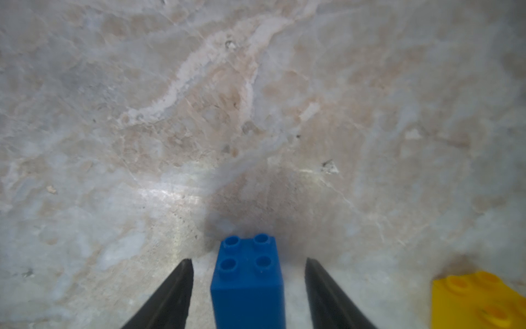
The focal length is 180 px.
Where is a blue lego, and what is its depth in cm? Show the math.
Location: (247, 280)
Opposite edges: (211, 284), (282, 280)
Size in pixels = sqrt((282 - 211)^2 + (284 - 280)^2) = 71 px
Physical size ≈ 3.2 cm
Distance from the camera = focal length * physical size / size in pixels = 180 * 3.2 / 71 = 8.1 cm
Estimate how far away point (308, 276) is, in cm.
9.1
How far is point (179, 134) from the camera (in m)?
0.09
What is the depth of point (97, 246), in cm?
11.0
